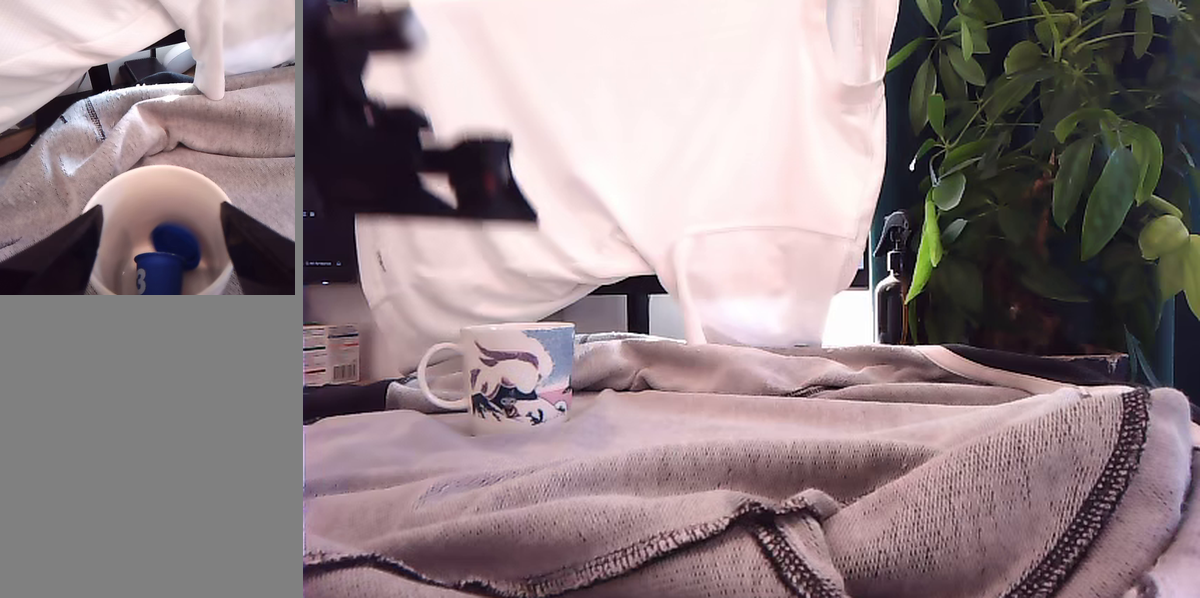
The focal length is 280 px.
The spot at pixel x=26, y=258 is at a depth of 8.5 cm.
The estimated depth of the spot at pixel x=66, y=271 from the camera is 9.4 cm.
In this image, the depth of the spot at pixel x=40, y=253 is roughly 8.8 cm.
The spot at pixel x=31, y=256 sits 8.7 cm from the camera.
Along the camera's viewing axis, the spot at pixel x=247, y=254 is 10.2 cm out.
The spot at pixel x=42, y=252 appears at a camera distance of 8.9 cm.
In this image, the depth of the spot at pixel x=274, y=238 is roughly 9.3 cm.
